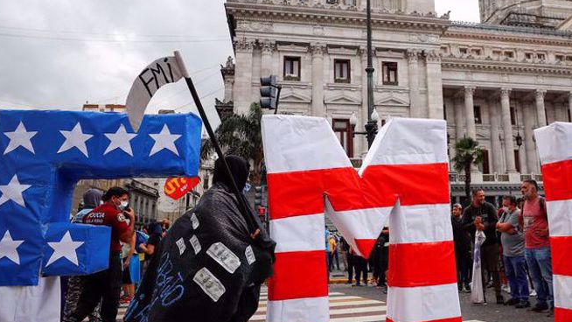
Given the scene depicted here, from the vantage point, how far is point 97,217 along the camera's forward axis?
595 cm

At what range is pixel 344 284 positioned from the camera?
13505 millimetres

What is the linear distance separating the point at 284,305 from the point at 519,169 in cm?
3848

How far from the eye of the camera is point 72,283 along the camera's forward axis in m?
6.50

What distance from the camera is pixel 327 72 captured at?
30.9m

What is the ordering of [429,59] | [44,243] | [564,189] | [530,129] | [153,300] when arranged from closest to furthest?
[153,300] < [44,243] < [564,189] < [429,59] < [530,129]

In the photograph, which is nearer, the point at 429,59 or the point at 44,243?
the point at 44,243

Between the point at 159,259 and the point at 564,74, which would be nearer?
the point at 159,259

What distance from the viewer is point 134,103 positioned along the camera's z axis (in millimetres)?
3269

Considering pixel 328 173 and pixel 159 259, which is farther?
pixel 328 173

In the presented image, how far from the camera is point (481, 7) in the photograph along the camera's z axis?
225 ft

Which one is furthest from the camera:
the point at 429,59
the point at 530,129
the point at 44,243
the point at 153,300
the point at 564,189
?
the point at 530,129

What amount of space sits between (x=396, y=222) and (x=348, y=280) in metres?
10.3

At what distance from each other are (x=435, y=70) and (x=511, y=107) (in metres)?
11.9

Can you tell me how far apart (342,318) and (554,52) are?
4371 cm

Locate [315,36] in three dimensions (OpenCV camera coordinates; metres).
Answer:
(2.03, -8.53, 30.92)

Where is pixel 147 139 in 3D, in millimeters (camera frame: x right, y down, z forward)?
(-1199, -192, 4093)

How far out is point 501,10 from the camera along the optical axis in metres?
59.6

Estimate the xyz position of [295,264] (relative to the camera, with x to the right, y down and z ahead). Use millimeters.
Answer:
(85, 869, 3908)

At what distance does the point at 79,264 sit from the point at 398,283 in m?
2.73

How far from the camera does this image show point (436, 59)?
31.7 m

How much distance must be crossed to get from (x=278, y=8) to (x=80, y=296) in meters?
27.3

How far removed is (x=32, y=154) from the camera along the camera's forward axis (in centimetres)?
401
